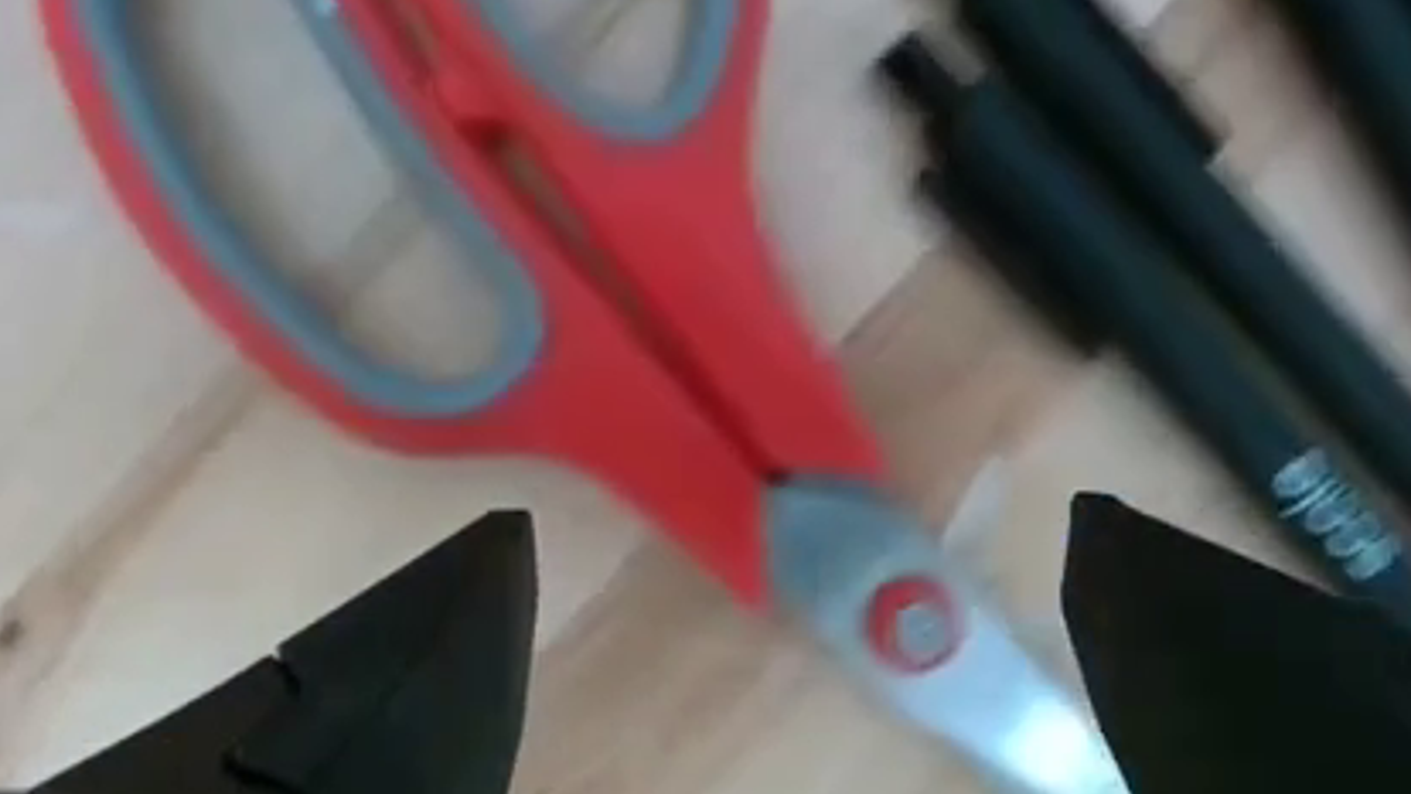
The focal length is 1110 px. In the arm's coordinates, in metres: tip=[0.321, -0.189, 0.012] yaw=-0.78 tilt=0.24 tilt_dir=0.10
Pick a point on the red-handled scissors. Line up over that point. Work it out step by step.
Red-handled scissors: pixel (673, 390)
Spot straight below the gripper: (774, 519)
Error right in the image ~ -0.011 m
Error up in the image ~ 0.013 m
Image right, in the arm's axes = (cos(yaw), sin(yaw)) = (cos(-0.78), sin(-0.78)) = (0.711, -0.703)
Image up, in the arm's axes = (-sin(yaw), cos(yaw)) = (0.703, 0.711)
Move = error right * image right + error up * image up = -0.011 * (0.711, -0.703) + 0.013 * (0.703, 0.711) = (0.001, 0.017) m
Target = tip + move = (0.321, -0.189) + (0.001, 0.017) = (0.322, -0.172) m
Distance to move = sqrt(0.001**2 + 0.017**2) = 0.017 m
Lined up before moving (within 0.02 m)? 0.017 < 0.02, so yes
